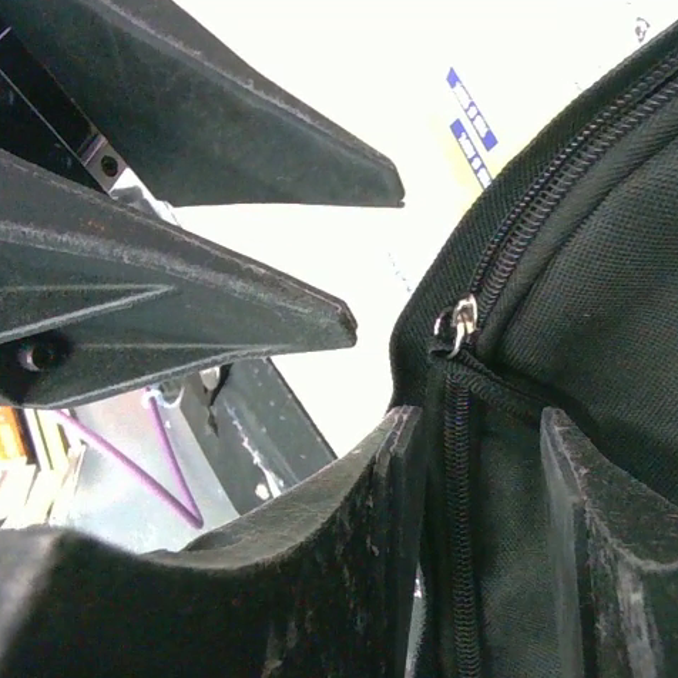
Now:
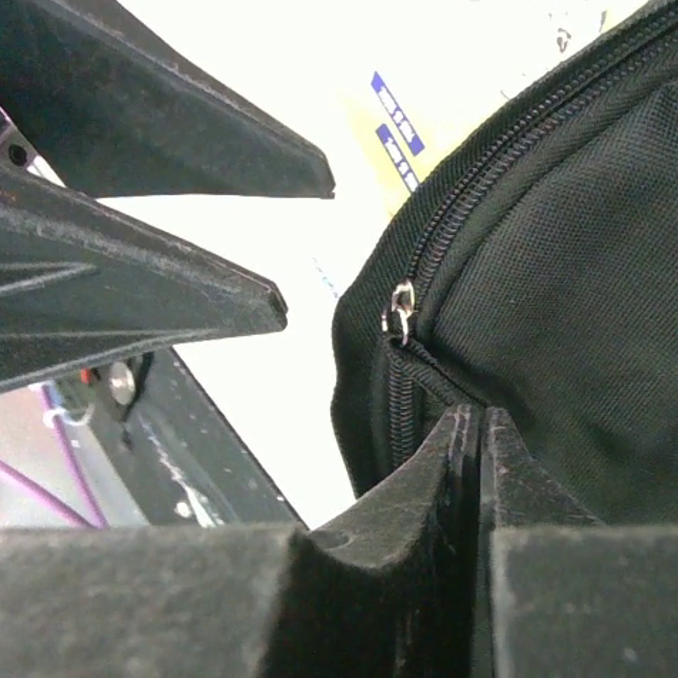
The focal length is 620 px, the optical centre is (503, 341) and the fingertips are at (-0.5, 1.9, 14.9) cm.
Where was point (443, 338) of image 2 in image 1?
[510, 355]
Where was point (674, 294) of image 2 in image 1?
out of view
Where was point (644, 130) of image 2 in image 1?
out of view
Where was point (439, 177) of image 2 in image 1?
[506, 181]
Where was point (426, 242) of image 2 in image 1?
[492, 256]
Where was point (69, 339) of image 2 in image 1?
[155, 351]
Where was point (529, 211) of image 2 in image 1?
[606, 219]
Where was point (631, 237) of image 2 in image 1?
out of view
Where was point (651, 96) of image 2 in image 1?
out of view
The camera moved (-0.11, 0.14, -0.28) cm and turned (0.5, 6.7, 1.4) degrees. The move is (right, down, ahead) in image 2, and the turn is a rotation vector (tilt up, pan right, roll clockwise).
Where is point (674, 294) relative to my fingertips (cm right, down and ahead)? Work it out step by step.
Same point in image 1: out of view, so can't triangulate
Depth by eye: about 15.5 cm
Right of the camera = (x - centre x) * depth / focal length = (674 - 503) * 15.5 / 620 = 4.3 cm
Down from the camera = (y - centre y) * depth / focal length = (294 - 341) * 15.5 / 620 = -1.2 cm
Offset = (right, down, depth) - fingertips = (4.3, -1.2, 15.5) - (-0.5, 1.9, 14.9) = (4.8, -3.1, 0.6) cm
Between the fingers? no
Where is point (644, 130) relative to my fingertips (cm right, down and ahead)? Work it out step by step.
Same point in image 1: out of view, so can't triangulate
Depth by eye: about 13.7 cm
Right of the camera = (x - centre x) * depth / focal length = (644 - 503) * 13.7 / 620 = 3.1 cm
Down from the camera = (y - centre y) * depth / focal length = (130 - 341) * 13.7 / 620 = -4.7 cm
Offset = (right, down, depth) - fingertips = (3.1, -4.7, 13.7) - (-0.5, 1.9, 14.9) = (3.6, -6.6, -1.2) cm
Between the fingers? no
